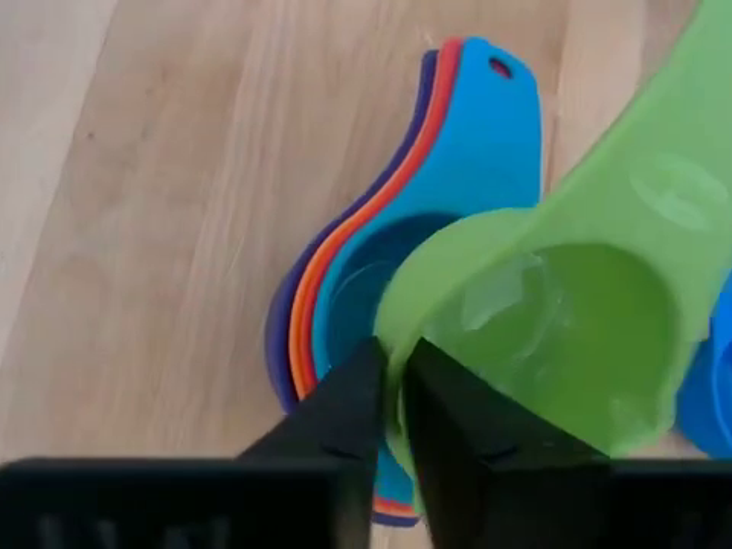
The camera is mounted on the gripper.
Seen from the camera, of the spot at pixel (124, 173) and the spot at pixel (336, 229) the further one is the spot at pixel (124, 173).
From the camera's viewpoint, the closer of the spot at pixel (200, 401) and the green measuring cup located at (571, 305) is the green measuring cup located at (571, 305).
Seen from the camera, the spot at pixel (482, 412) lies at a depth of 7.0 centimetres.
